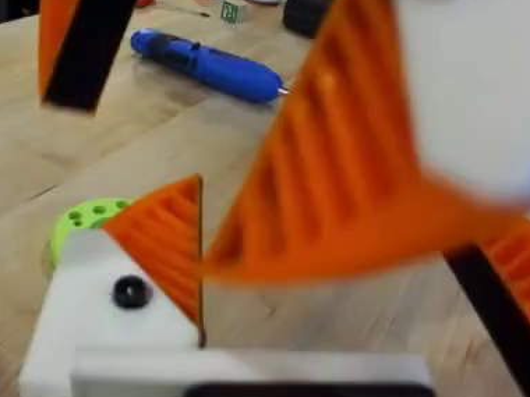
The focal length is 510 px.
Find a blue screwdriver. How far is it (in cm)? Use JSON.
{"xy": [236, 75], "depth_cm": 60.2}
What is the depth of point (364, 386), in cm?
10.0
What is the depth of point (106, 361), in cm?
10.8
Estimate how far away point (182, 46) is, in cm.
63.6
